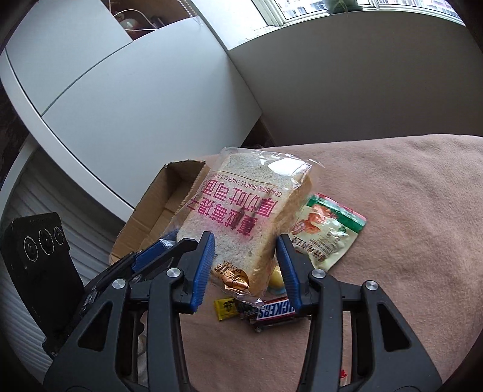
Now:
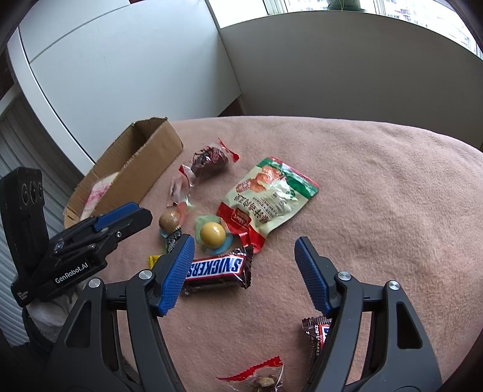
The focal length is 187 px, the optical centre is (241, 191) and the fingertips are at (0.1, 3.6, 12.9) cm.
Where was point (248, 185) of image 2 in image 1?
[302, 227]
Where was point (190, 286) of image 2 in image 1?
[262, 325]
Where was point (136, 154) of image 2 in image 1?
[185, 204]
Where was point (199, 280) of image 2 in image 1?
[271, 319]
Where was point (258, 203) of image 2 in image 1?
[315, 245]
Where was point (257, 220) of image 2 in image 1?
[316, 259]
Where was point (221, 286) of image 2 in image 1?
[291, 322]
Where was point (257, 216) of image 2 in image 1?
[315, 256]
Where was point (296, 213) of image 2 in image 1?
[349, 248]
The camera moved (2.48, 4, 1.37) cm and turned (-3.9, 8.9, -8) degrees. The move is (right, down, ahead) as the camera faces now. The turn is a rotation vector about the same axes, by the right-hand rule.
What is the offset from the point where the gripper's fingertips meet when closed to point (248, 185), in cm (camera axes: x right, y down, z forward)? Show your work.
Match in image 1: (302, 227)
Lens distortion: small
Without the rotation = (302, 227) rotated by (3.9, -8.9, 8) degrees = (266, 219)
Disparity in y = 219 - 185 = 34 px
Pixels from centre = 219 - 191 = 28 px
Depth = (focal length × move down - pixels from centre × move ahead) / disparity = (187 × 4 - 28 × 1.37) / 34 = (748 - 38.36) / 34 = 709.64 / 34 = 20.9 cm
Right of the camera = (x - centre x) × depth / focal length = (248 - 241) × 20.9 / 187 = 0.8 cm
Down from the camera = (y - centre y) × depth / focal length = (185 - 191) × 20.9 / 187 = -0.7 cm
Offset = (right, down, depth) - fingertips = (0.8, -0.7, 20.9) - (0.1, 3.6, 12.9) = (0.7, -4.3, 8.0) cm
Between the fingers? no
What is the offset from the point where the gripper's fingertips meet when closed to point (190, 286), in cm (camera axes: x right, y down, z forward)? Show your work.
Match in image 1: (262, 325)
Lens distortion: too large to triangulate
Estimated depth ≈ 15.1 cm
Right of the camera ≈ -4.7 cm
Down from the camera ≈ 8.7 cm
Offset = (right, down, depth) - fingertips = (-4.7, 8.7, 15.1) - (0.1, 3.6, 12.9) = (-4.8, 5.1, 2.2) cm
Between the fingers? no
